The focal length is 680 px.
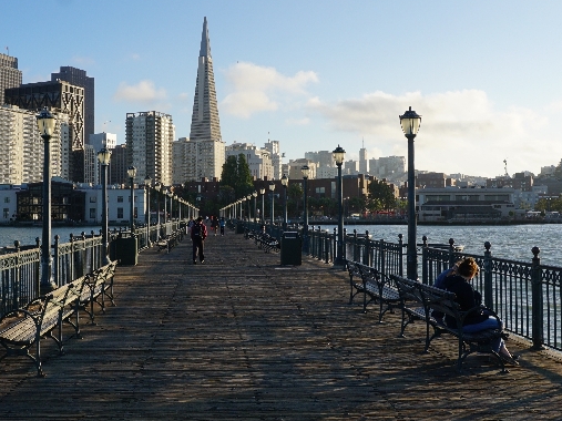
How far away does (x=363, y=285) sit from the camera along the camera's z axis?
14.7 meters

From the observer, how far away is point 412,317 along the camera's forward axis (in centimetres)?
1171

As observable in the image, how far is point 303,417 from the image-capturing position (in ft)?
22.3

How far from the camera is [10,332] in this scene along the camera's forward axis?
8.40 meters

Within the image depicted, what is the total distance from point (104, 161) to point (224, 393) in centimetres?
2022

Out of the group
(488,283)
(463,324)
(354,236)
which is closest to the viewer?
(463,324)

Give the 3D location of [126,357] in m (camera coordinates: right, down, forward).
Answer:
(-2.16, 2.05, 9.36)

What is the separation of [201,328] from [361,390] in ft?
14.9

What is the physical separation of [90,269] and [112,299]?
24.3 feet

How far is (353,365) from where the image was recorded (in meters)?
9.21

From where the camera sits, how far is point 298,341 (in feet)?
35.3

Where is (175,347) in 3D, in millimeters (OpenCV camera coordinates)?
(-1590, 2052, 10112)

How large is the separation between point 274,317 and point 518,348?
14.6ft

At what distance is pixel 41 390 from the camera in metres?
7.56

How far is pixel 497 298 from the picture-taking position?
12.3 m

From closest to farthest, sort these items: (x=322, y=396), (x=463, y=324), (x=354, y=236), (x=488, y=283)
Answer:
(x=322, y=396) < (x=463, y=324) < (x=488, y=283) < (x=354, y=236)

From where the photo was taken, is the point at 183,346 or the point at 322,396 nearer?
the point at 322,396

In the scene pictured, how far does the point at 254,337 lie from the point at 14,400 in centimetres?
463

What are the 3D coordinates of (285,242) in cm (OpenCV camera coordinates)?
(11, 116, 2500)

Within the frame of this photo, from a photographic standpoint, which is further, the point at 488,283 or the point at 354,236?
the point at 354,236

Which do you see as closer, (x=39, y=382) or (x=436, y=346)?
(x=39, y=382)

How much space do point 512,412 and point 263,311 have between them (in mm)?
7249

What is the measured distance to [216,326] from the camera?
12062 mm
